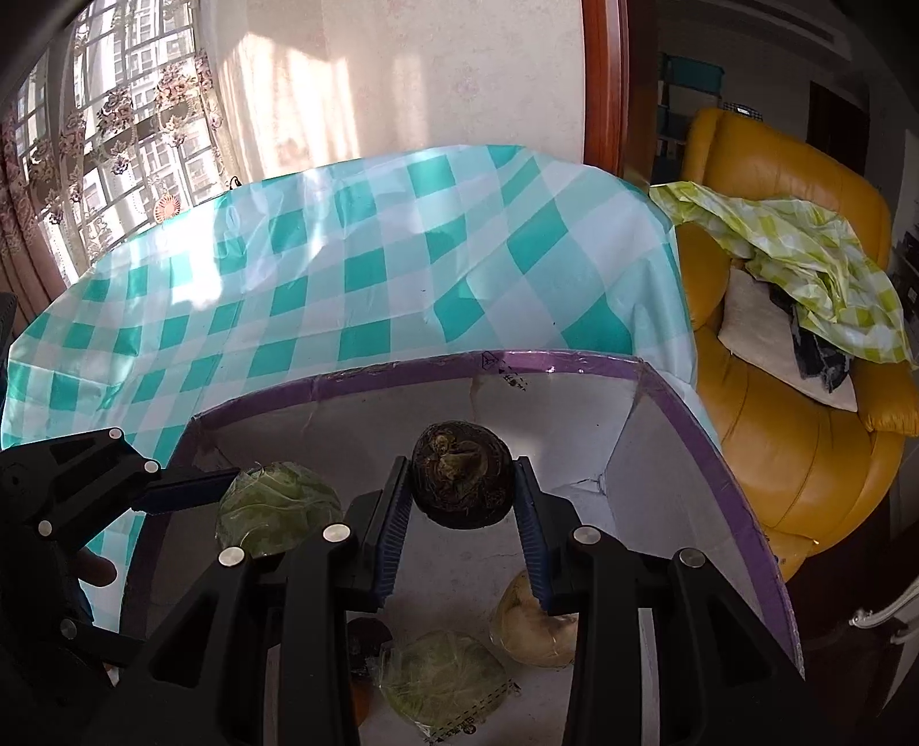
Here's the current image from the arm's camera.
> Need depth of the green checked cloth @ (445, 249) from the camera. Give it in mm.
about 390 millimetres
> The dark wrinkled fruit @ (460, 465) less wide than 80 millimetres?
yes
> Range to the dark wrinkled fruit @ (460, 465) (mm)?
about 107 millimetres
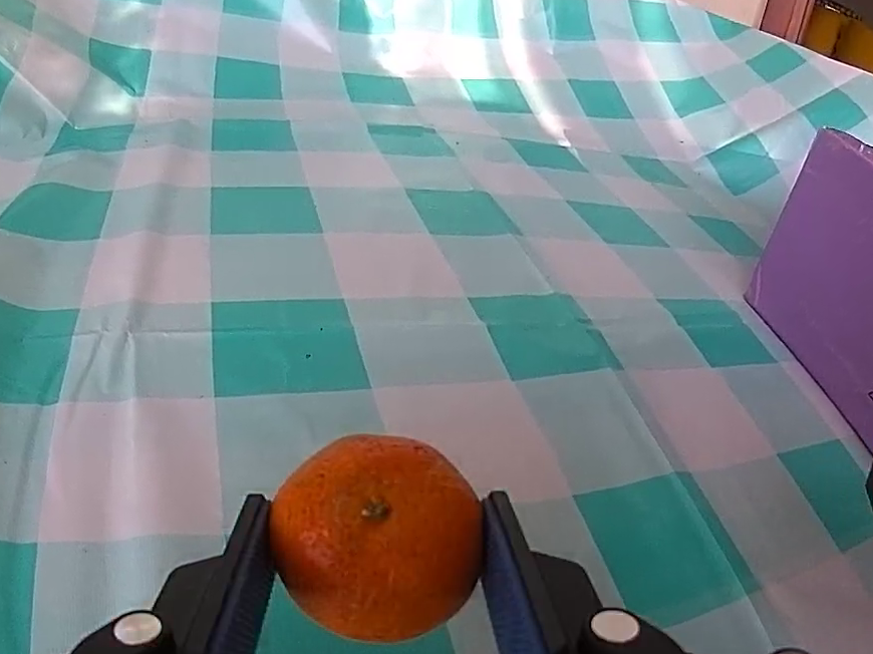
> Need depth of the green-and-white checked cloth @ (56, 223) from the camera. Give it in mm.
about 279 millimetres
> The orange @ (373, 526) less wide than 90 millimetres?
yes
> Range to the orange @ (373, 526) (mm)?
about 102 millimetres
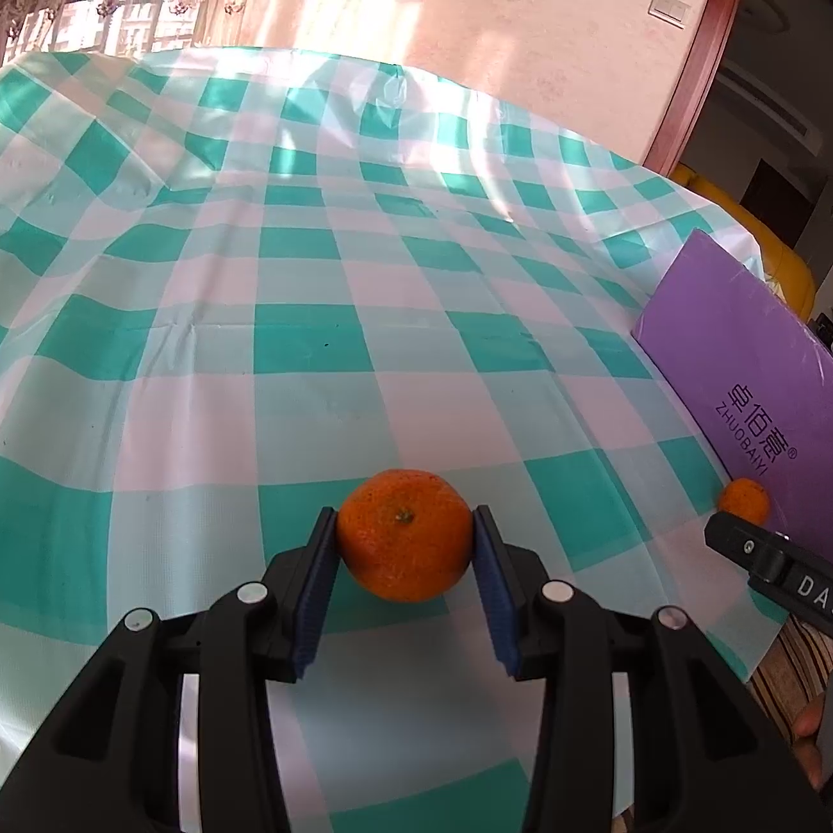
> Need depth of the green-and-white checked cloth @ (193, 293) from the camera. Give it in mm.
about 190 millimetres
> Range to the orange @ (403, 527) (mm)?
about 102 millimetres
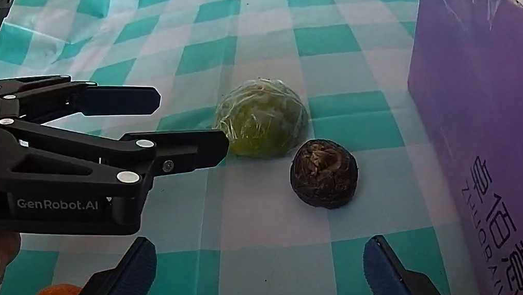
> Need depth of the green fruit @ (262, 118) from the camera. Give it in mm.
about 176 millimetres
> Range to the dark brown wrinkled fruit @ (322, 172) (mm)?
about 157 millimetres
